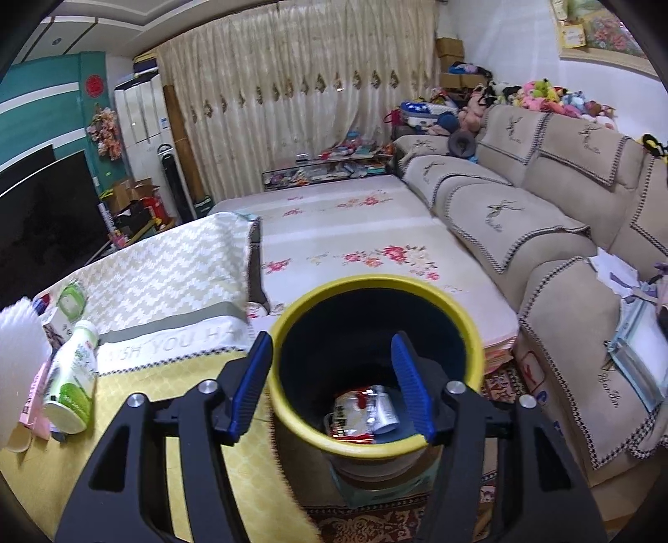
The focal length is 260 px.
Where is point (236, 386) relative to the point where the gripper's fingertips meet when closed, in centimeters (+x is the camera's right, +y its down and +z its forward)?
(-3.3, 0.2, -5.2)

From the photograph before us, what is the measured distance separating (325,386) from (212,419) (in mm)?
352

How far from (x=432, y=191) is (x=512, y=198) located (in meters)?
0.546

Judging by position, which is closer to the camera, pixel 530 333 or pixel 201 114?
pixel 530 333

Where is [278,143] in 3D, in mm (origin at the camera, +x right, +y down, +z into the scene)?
(-568, -1421, 2493)

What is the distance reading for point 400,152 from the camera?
200.9 centimetres

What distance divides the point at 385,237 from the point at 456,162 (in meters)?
0.780

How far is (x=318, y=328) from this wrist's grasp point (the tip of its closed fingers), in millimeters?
211

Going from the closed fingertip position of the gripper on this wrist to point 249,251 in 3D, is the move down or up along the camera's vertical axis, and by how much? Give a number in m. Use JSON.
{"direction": "up", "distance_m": 0.075}

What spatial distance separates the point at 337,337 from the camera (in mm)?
358

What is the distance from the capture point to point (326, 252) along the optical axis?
4.272ft

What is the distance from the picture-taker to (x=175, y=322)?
0.819 feet

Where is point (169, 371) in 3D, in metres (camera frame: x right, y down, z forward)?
(-0.154, 0.092, 0.196)

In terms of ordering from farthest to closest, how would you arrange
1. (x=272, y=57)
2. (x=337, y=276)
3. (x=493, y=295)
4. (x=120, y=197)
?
(x=272, y=57) → (x=120, y=197) → (x=337, y=276) → (x=493, y=295)

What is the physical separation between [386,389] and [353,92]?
2705mm

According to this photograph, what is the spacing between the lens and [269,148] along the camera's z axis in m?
2.487

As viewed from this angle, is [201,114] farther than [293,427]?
Yes

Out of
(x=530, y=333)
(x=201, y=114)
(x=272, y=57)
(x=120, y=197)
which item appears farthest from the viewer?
(x=201, y=114)

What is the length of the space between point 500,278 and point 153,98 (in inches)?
119.58

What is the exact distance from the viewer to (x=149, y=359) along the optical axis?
20.7 cm

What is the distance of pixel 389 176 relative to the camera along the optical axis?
226.5 centimetres

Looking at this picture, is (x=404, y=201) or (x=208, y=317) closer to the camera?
(x=208, y=317)

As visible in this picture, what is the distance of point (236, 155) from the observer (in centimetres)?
245.0

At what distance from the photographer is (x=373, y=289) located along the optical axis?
339 mm

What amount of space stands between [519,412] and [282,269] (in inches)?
47.77

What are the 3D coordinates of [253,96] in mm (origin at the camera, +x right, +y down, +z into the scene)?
(-803, -1844, 2111)

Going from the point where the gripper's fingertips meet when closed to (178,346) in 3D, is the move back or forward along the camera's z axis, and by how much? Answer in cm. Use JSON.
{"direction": "forward", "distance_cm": 9.1}
